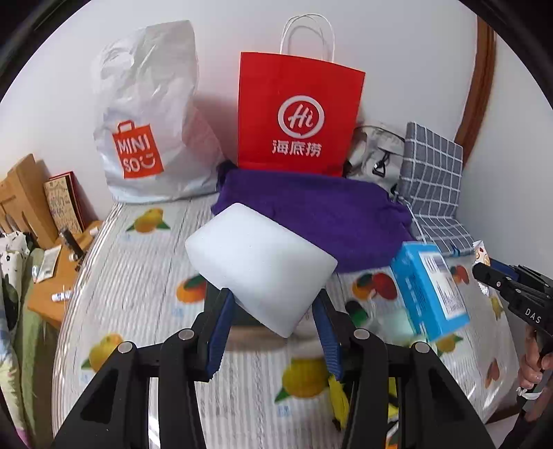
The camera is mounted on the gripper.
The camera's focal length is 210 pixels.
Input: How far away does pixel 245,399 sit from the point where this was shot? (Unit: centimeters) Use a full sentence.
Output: Along the camera's viewing axis, pixel 245,399 is 18.1 cm out.
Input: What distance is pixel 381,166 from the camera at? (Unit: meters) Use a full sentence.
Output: Pixel 381,166 appears at a camera distance of 0.425 m.
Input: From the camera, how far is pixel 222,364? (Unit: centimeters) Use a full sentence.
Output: The estimated depth of pixel 222,364 from the camera is 20.6 cm.
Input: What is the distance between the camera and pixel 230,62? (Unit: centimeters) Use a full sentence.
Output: Pixel 230,62 is at a depth of 33.3 cm.
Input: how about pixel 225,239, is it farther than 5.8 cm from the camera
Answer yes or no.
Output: yes
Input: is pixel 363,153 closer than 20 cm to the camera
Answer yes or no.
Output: no
